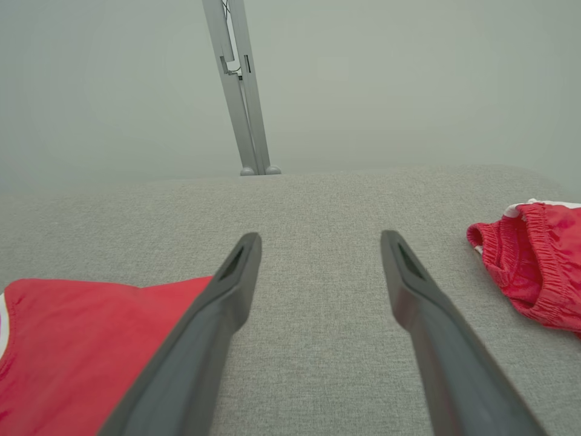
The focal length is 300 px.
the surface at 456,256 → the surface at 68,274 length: 41 cm
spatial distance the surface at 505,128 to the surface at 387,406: 72 cm
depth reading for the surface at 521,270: 25 cm
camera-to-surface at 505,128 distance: 66 cm
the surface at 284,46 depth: 62 cm
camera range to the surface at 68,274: 33 cm
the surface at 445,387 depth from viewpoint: 6 cm
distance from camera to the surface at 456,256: 29 cm
